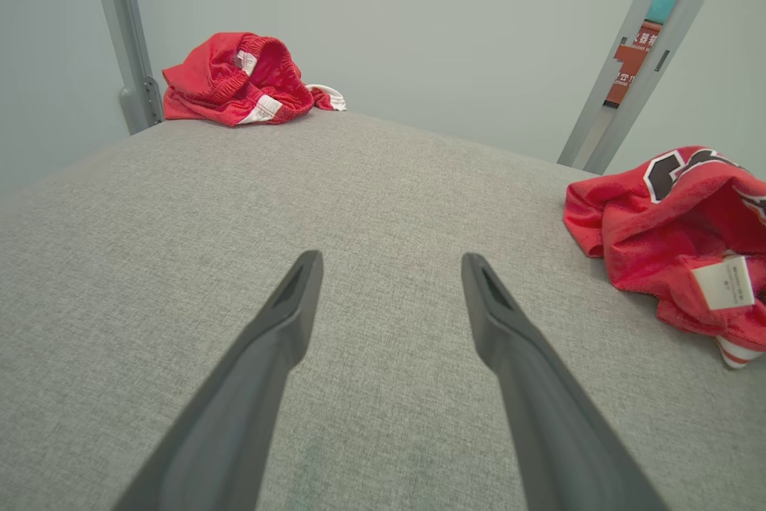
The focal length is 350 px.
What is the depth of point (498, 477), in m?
0.15
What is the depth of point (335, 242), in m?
0.25
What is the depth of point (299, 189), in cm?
29.0
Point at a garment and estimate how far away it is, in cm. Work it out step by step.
Position in the image: (679, 235)
Opposite edges: (657, 316), (754, 176)
Apparent size = √((754 - 657)² + (316 - 176)²) = 170 px
True size ≈ 10.0 cm
Depth = focal length × true size / apparent size = 350 × 10.0 / 170 = 20.6 cm
